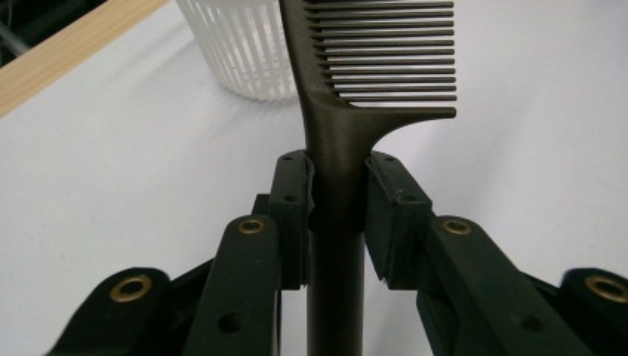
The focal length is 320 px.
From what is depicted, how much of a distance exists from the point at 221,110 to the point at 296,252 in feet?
0.598

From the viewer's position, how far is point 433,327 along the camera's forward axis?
69mm

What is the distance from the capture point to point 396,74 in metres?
0.099

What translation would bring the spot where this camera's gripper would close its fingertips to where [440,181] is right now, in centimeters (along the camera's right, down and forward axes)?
(6.7, 0.0, 8.4)

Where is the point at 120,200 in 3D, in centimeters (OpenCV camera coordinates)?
(-12.3, 1.4, 20.3)

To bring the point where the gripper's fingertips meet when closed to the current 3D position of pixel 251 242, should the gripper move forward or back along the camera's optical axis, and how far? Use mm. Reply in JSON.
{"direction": "back", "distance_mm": 44}

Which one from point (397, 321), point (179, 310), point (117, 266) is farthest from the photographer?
point (117, 266)

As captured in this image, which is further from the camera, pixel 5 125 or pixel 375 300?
pixel 5 125

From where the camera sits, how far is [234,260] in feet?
0.203

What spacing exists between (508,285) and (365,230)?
4.8 centimetres

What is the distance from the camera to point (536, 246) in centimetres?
17.3

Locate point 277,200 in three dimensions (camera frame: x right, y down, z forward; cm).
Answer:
(-0.9, 0.5, 7.7)

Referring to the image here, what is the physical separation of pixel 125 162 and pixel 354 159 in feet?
0.607

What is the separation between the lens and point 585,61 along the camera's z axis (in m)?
0.237

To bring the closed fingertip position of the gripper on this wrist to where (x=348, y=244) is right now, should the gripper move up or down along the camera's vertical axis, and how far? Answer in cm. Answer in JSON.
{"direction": "down", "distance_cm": 1.8}

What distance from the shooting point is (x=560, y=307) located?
0.203 ft

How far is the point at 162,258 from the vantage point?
183 mm

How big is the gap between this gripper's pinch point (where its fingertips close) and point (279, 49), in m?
0.115

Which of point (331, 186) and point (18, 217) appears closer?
point (331, 186)

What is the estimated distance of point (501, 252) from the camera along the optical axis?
0.064m

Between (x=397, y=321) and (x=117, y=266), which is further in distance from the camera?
(x=117, y=266)

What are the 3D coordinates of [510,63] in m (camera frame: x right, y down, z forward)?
(0.148, -0.087, 0.241)

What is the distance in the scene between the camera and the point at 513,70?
23.7cm

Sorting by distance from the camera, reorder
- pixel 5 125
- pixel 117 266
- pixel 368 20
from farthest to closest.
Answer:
pixel 5 125, pixel 117 266, pixel 368 20

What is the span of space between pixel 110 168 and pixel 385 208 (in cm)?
20.6

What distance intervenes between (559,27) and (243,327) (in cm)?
32.7

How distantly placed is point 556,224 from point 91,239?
270mm
